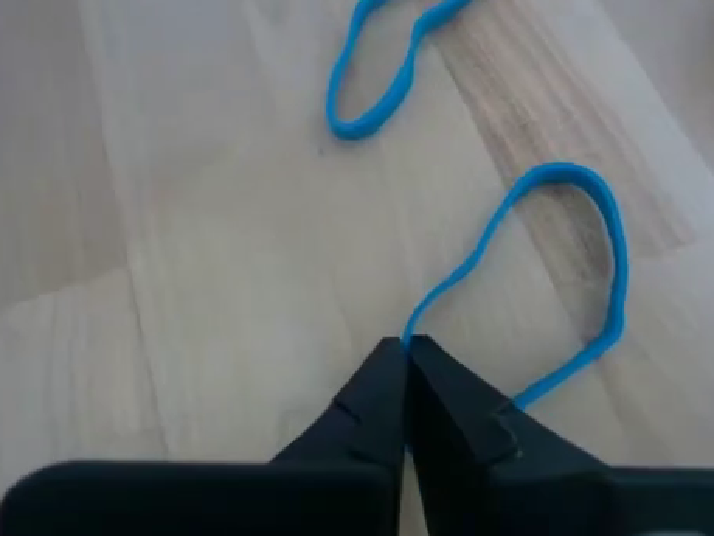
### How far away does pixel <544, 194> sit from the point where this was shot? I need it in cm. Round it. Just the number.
10

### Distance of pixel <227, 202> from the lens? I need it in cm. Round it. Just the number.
10

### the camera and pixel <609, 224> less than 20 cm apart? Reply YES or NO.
YES.

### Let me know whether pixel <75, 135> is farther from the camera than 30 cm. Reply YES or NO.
NO.

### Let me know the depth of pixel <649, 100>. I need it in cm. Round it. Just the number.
10

